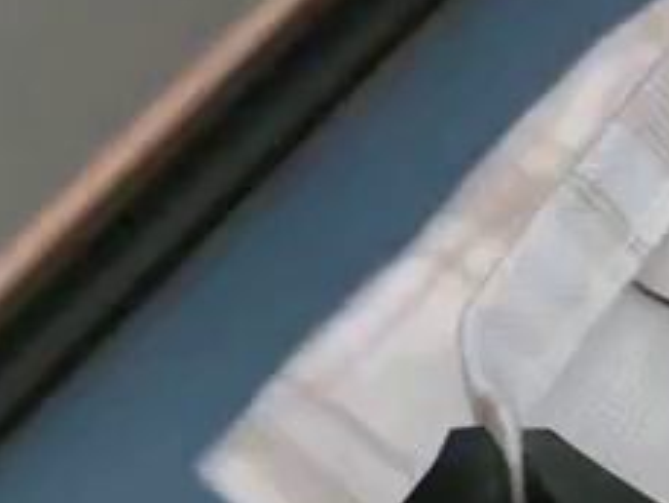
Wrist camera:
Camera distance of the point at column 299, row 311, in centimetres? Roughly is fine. Roughly 22 centimetres.
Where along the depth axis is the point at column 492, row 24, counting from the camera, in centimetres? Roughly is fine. Roughly 23 centimetres.
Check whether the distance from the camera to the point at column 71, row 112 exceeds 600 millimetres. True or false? False.
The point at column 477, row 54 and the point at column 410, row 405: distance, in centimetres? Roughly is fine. Roughly 9 centimetres.
